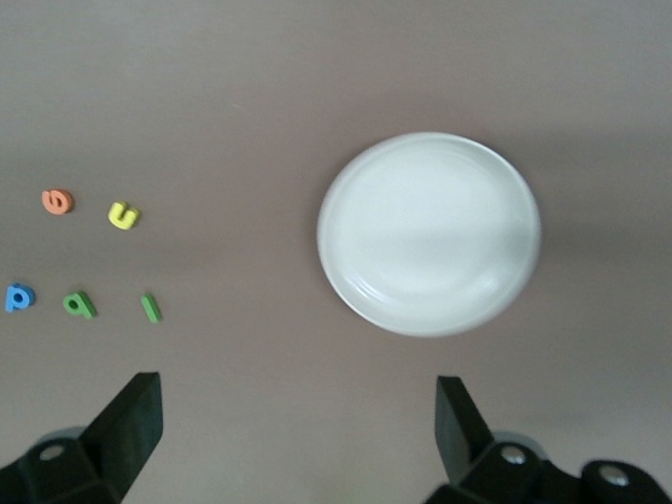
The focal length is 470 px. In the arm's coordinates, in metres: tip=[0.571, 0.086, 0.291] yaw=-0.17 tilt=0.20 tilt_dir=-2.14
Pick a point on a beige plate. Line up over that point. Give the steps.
Beige plate: pixel (427, 233)
Going straight down, the gripper lands at: (341, 194)
Error right in the picture ≈ 0.081 m
Error up in the picture ≈ -0.043 m
Picture right, in the arm's axes = (cos(yaw), sin(yaw)) = (cos(-0.17), sin(-0.17)) = (0.986, -0.169)
Picture up, in the arm's axes = (-sin(yaw), cos(yaw)) = (0.169, 0.986)
Move = error right × picture right + error up × picture up = 0.081 × (0.986, -0.169) + (-0.043) × (0.169, 0.986) = (0.073, -0.056) m
Goal = tip + move = (0.571, 0.086) + (0.073, -0.056) = (0.644, 0.030) m
Length of the move = √(0.073² + (-0.056)²) = 0.092 m
Lined up before the move (within 0.02 m)? 0.092 ≥ 0.02, so no
